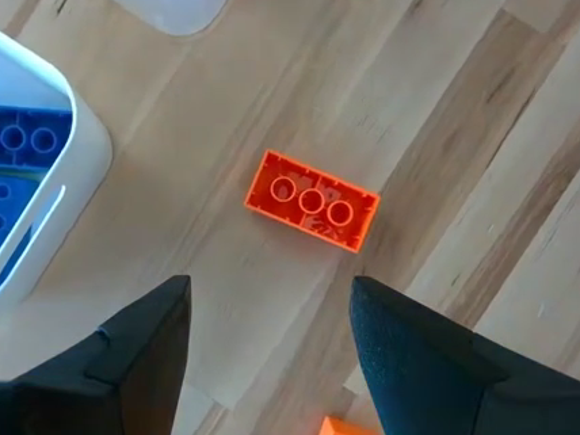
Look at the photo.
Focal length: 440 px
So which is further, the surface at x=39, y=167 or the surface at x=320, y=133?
surface at x=320, y=133
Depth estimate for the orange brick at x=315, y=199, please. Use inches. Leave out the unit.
9.3
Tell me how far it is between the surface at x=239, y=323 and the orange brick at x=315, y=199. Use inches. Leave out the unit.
3.2
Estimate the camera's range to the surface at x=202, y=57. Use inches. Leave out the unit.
9.7
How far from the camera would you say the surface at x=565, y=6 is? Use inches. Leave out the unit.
10.6
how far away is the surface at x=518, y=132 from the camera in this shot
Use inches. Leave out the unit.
10.5
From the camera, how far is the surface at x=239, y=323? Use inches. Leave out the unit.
9.7
